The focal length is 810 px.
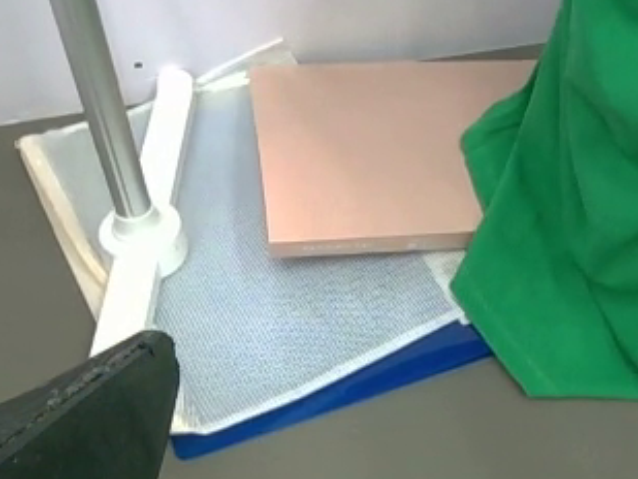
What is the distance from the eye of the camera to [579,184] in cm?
43.7

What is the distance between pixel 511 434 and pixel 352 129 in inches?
10.58

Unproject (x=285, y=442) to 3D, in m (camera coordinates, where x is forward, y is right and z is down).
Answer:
(0.481, -0.019, 0.120)

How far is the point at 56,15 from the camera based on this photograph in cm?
44.5

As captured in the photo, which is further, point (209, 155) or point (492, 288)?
point (209, 155)

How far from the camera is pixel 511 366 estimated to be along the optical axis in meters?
0.50

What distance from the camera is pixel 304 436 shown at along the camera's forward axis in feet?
1.59

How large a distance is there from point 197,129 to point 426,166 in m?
0.20

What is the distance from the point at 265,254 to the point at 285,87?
0.551ft

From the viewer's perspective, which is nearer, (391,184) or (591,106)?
(591,106)

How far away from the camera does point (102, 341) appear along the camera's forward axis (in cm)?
50.9

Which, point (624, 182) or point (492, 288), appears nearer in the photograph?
point (624, 182)

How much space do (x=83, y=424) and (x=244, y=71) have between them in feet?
2.05

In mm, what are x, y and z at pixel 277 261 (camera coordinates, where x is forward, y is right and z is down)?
(573, -28, 15)

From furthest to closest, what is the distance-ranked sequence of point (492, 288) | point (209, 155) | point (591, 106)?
1. point (209, 155)
2. point (492, 288)
3. point (591, 106)

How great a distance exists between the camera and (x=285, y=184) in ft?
1.86

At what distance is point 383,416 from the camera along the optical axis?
19.27 inches

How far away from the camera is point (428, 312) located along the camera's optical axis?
1.738ft

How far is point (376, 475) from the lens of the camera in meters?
0.46

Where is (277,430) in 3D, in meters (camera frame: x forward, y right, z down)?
(0.487, -0.024, 0.114)

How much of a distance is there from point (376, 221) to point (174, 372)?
400mm

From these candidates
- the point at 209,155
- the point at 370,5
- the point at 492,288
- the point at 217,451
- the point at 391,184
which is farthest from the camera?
the point at 370,5

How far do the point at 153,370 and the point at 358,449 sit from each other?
1.162ft
